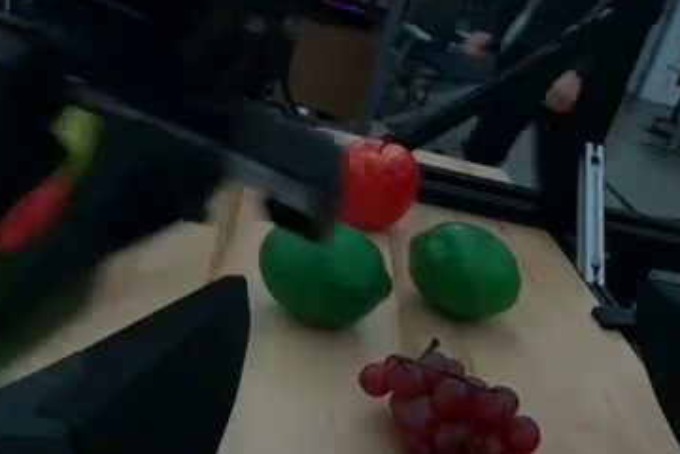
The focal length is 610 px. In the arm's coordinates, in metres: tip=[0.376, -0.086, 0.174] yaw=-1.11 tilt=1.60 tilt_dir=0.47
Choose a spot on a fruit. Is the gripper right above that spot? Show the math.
Fruit: at (463, 263)
Spot straight below the gripper: below the picture
Error right in the picture ≈ 0.068 m
Error up in the picture ≈ 0.309 m
Picture right, in the arm's axes = (cos(yaw), sin(yaw)) = (cos(-1.11), sin(-1.11)) = (0.445, -0.896)
Picture up, in the arm's axes = (-sin(yaw), cos(yaw)) = (0.896, 0.445)
Move = error right × picture right + error up × picture up = 0.068 × (0.445, -0.896) + 0.309 × (0.896, 0.445) = (0.307, 0.077) m
Target = tip + move = (0.376, -0.086) + (0.307, 0.077) = (0.683, -0.009) m
Distance to move = √(0.307² + 0.077²) = 0.317 m
Lined up (within 0.02 m)? 0.317 ≥ 0.02, so no
